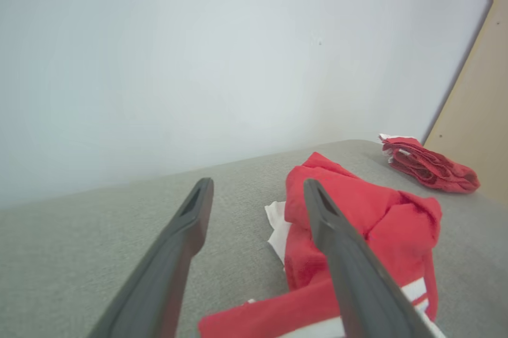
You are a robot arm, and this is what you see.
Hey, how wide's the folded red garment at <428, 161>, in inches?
2.2 in, roughly.
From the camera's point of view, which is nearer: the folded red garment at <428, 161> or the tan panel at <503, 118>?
The folded red garment is the nearer one.
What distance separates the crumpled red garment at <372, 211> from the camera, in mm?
It's about 160 mm away.
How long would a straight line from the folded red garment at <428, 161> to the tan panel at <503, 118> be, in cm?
I'd say 86.8 cm.
